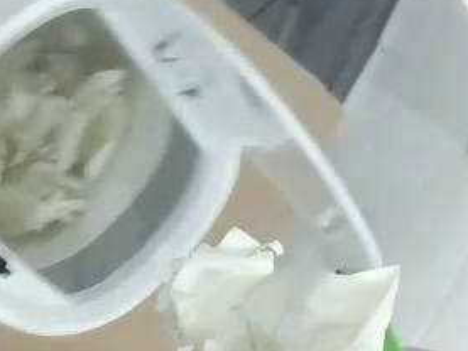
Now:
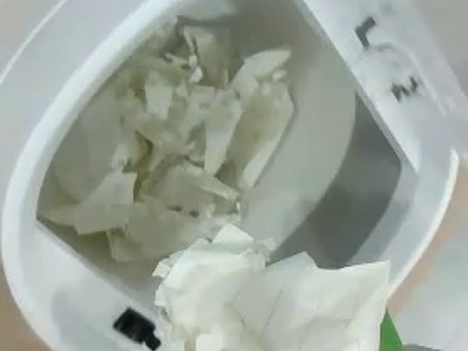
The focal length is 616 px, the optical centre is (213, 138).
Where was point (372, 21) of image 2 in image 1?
[166, 43]
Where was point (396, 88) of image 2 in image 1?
[184, 91]
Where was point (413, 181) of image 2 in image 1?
[207, 165]
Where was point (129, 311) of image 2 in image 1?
out of view
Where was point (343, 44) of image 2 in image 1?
[144, 60]
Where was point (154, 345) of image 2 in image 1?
[6, 273]
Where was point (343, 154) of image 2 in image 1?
[163, 151]
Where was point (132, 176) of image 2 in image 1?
out of view
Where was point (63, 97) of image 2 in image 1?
out of view
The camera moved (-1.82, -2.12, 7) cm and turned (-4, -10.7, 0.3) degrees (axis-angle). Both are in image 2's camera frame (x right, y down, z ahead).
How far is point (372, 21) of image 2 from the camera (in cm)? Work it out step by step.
In image 1: (166, 43)
Lens distortion: too large to triangulate
Estimated depth ≈ 15.8 cm
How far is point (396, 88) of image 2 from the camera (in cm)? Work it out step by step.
In image 1: (184, 91)
Lens distortion: too large to triangulate
Estimated depth ≈ 17.5 cm
